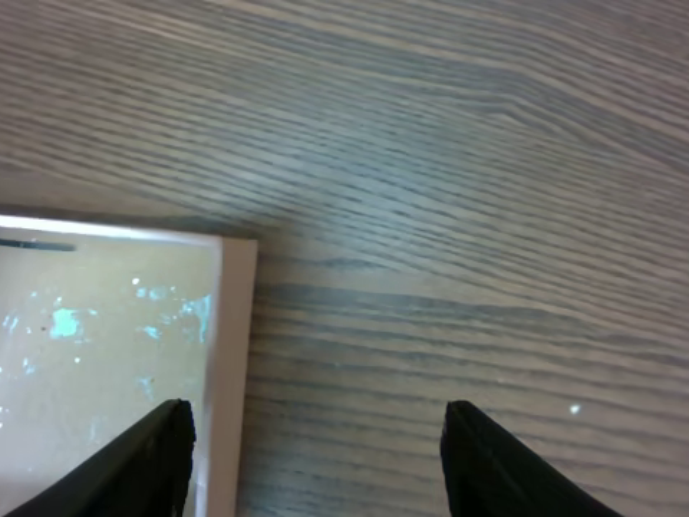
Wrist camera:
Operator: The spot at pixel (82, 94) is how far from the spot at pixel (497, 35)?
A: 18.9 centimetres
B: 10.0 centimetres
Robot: A
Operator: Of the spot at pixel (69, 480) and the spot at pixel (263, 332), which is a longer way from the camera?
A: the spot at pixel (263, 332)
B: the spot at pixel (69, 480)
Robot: A
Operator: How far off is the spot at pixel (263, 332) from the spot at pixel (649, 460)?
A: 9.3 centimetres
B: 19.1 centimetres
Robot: B
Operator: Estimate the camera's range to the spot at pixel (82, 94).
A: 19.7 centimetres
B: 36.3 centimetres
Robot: A
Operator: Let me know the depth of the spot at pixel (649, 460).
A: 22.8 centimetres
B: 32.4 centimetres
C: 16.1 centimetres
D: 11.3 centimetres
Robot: A
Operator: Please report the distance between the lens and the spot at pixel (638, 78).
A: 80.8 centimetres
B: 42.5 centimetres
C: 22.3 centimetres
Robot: C
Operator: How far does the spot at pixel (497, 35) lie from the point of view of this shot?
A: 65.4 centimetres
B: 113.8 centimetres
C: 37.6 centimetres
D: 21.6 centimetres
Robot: D
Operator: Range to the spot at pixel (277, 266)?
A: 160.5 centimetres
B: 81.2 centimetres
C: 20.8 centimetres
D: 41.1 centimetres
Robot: C
